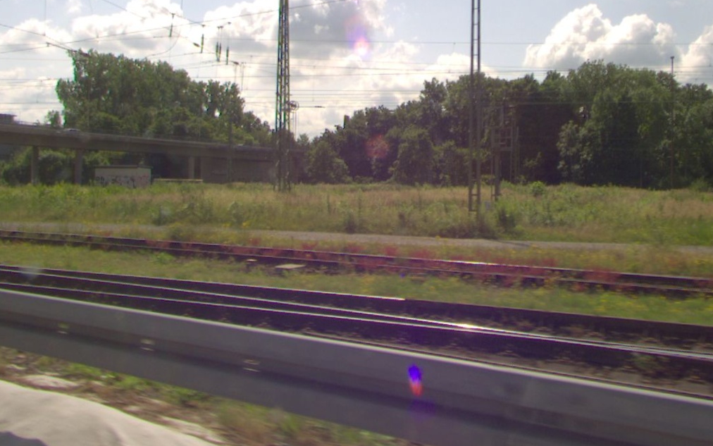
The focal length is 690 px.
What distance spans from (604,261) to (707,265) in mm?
2020

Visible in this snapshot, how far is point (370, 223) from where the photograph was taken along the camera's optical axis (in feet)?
79.7

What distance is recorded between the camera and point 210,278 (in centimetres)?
1237

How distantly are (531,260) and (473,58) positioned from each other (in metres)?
10.5

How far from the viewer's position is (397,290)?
1066cm

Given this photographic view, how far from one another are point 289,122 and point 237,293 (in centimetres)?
3372

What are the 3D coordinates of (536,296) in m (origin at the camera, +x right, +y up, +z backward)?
(2.78, -1.08, -10.70)

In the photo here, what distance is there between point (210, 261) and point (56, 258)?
3453 mm

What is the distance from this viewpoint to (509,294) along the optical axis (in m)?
10.8

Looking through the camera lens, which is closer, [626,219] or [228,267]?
[228,267]

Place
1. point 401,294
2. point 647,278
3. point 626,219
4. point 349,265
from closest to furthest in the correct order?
point 401,294 < point 647,278 < point 349,265 < point 626,219

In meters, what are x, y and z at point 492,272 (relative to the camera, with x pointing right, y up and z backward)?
(2.49, -0.86, -12.74)

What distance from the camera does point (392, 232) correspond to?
2341 centimetres

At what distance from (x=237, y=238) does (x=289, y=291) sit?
30.8 ft

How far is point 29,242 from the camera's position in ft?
64.2

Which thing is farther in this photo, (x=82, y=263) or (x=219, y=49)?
(x=219, y=49)

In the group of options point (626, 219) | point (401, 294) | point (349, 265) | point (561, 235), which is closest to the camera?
point (401, 294)

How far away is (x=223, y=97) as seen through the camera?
35.1m

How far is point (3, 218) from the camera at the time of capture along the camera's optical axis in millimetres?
28033

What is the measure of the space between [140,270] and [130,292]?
2936mm

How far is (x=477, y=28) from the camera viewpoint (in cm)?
2275

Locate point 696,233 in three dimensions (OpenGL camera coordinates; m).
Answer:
(10.21, -0.30, -20.52)

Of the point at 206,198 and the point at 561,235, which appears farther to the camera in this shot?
the point at 206,198
